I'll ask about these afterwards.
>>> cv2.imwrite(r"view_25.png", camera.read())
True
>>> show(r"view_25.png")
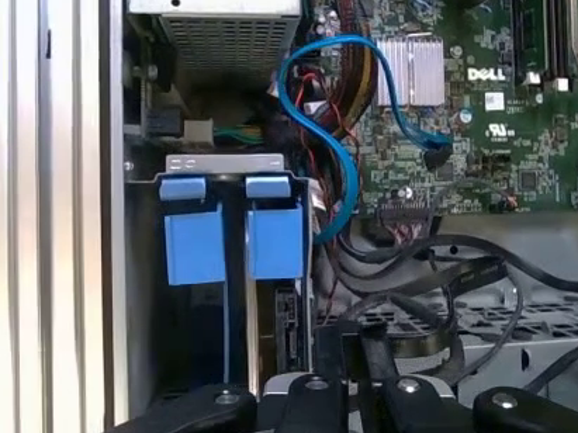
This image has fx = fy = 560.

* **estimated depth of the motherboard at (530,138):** 36.7 cm
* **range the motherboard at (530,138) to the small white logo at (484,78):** 5.2 cm
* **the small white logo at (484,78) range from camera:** 35.9 cm
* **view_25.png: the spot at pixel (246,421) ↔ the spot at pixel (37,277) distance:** 28.3 cm
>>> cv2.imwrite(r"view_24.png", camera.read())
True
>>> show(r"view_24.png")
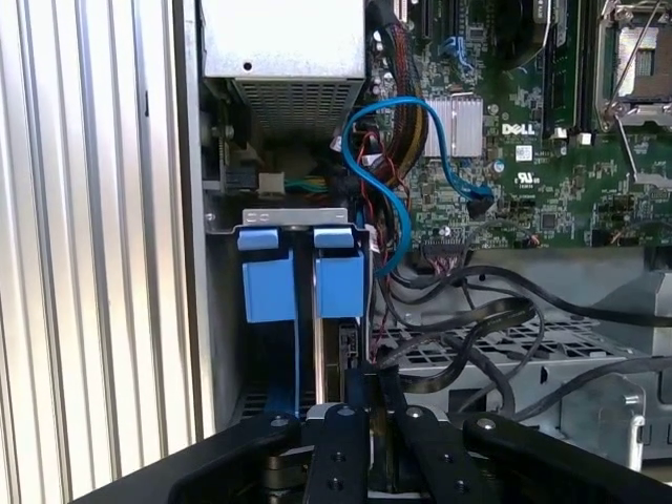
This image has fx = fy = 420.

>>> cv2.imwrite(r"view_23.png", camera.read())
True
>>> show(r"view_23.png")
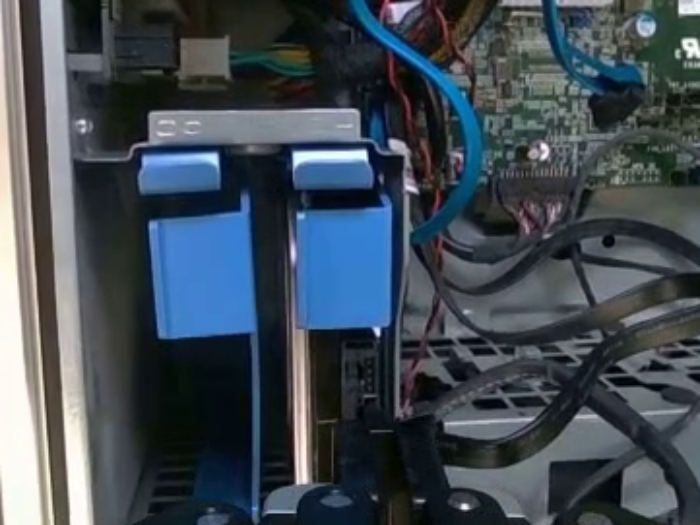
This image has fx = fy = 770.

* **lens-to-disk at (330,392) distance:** 17.6 cm
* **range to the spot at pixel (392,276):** 17.0 cm
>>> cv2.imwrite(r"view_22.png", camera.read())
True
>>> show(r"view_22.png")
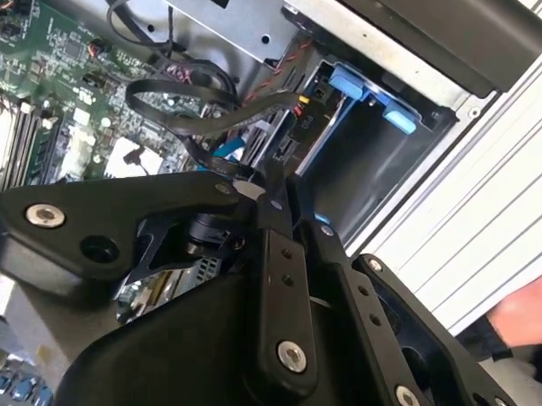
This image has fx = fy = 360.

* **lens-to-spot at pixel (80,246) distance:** 6.9 cm
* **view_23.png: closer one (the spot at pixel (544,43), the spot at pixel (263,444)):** The spot at pixel (263,444)
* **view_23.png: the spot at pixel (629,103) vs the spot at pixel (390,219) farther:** The spot at pixel (629,103)
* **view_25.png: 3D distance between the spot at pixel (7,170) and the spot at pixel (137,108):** 16.6 cm
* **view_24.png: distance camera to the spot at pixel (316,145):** 30.1 cm
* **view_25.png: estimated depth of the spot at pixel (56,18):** 34.6 cm
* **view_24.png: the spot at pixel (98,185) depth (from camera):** 30.8 cm
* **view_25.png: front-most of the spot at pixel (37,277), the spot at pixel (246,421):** The spot at pixel (246,421)
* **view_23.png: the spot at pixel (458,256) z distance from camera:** 31.3 cm
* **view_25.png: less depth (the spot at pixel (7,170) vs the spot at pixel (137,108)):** The spot at pixel (137,108)
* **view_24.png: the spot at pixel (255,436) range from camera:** 9.7 cm
